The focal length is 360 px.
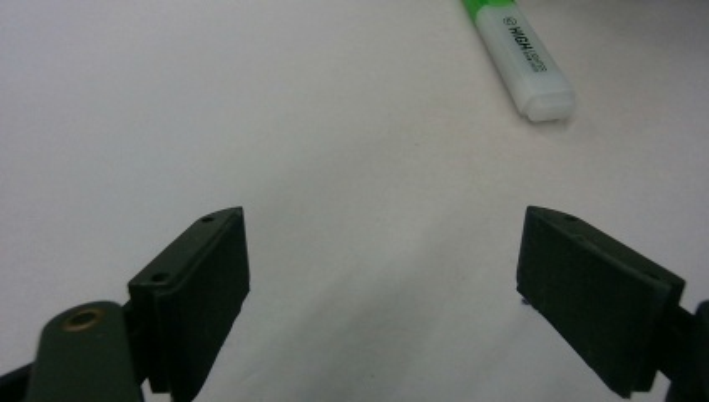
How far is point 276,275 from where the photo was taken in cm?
14.3

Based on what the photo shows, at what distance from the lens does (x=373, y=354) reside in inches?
5.00

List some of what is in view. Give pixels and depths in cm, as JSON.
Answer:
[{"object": "highlighter", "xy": [520, 54], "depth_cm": 18.8}]

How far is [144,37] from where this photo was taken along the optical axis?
0.744 ft

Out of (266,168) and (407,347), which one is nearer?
(407,347)

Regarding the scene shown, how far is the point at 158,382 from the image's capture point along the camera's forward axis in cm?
6.8

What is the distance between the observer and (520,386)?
121mm

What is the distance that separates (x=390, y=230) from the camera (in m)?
0.153

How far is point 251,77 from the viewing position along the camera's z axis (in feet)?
0.673

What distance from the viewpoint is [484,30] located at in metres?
0.210

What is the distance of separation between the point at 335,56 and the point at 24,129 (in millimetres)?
170

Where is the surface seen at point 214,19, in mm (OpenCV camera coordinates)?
(-91, -119, 235)

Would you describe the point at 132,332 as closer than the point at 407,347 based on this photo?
Yes

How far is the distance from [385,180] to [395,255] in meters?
0.037

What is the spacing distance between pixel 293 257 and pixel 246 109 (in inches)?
3.54

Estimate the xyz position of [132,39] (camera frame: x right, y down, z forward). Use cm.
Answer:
(-14.0, -10.2, 22.6)

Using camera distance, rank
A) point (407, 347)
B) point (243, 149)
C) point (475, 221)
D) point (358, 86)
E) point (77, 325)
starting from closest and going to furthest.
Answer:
1. point (77, 325)
2. point (407, 347)
3. point (475, 221)
4. point (243, 149)
5. point (358, 86)
